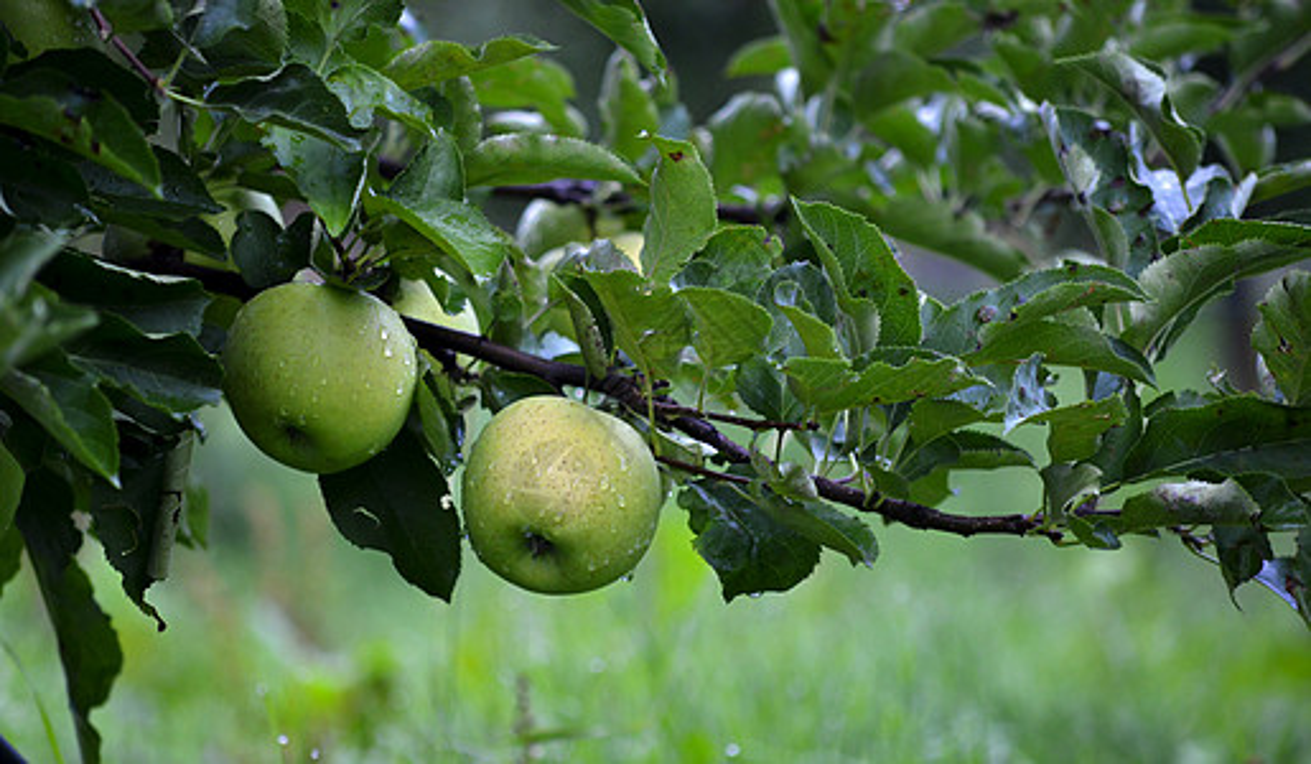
Q: So how far away from us is the thin twig at pixel (642, 403) in this picture? Round it. Spell it out.
A: seventy centimetres
Q: How far does the green leaf at pixel (1027, 304) extend at its longest? Round it. Spell it out.
A: seven centimetres
Q: At what distance from the camera does the green leaf at pixel (1027, 304) appear? Round it. Spell it out.
A: sixty-five centimetres
Q: Depth to the green apple at pixel (561, 495), please. Round it. Spell it out.
A: sixty-six centimetres
Q: The green apple at pixel (561, 495): how wide? Round it. Spell it out.
A: seven centimetres
Q: Give me the direct distance from the green leaf at pixel (1027, 304) to the thin twig at pixel (642, 403). Round it. Spell it out.
A: fourteen centimetres
